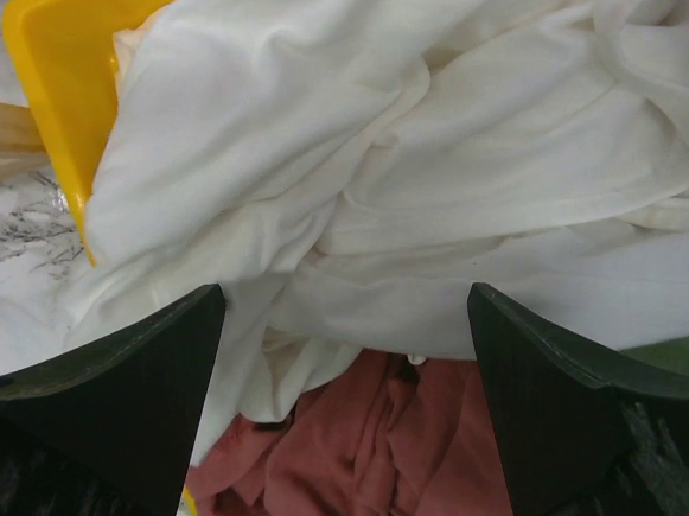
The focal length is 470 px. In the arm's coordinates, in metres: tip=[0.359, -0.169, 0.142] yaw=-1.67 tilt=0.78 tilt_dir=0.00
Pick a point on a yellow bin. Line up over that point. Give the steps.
Yellow bin: pixel (63, 20)
Spot straight below the gripper: (349, 285)
Gap right in the image ≈ -0.149 m
Gap up in the image ≈ 0.119 m
Image right, in the arm's axes = (cos(yaw), sin(yaw)) = (cos(-1.67), sin(-1.67)) = (-0.099, -0.995)
Image up, in the arm's axes = (-sin(yaw), cos(yaw)) = (0.995, -0.099)
Move = gap right × image right + gap up × image up = -0.149 × (-0.099, -0.995) + 0.119 × (0.995, -0.099) = (0.133, 0.136) m
Target = tip + move = (0.359, -0.169) + (0.133, 0.136) = (0.492, -0.033) m
Length of the move = √(0.133² + 0.136²) = 0.190 m
Lined up already (within 0.02 m)? 0.190 ≥ 0.02, so no
